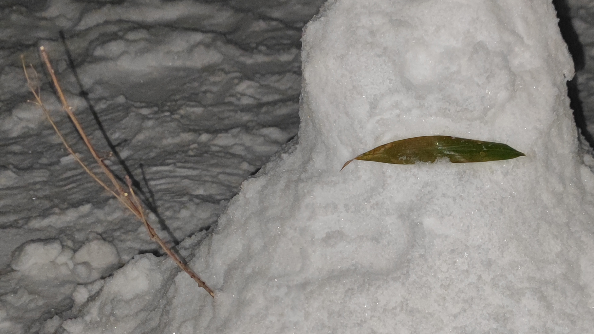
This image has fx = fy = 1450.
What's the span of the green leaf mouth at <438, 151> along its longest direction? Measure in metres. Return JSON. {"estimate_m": 0.086}
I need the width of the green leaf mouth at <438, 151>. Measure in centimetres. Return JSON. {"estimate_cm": 1.4}
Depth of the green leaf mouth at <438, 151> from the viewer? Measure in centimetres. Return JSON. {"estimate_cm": 69.6}
